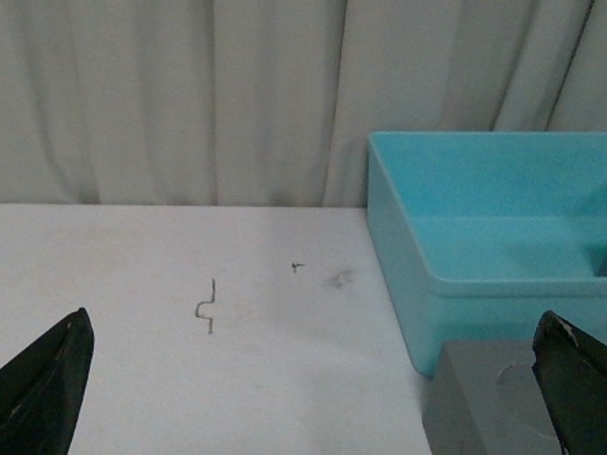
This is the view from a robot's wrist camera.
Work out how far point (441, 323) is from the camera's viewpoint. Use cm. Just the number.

38.9

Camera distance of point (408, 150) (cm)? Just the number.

56.2

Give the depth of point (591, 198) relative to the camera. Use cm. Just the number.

61.5

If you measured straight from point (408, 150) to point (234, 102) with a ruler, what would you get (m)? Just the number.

0.183

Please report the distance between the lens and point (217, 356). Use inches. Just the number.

17.1

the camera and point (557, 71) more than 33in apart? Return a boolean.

false

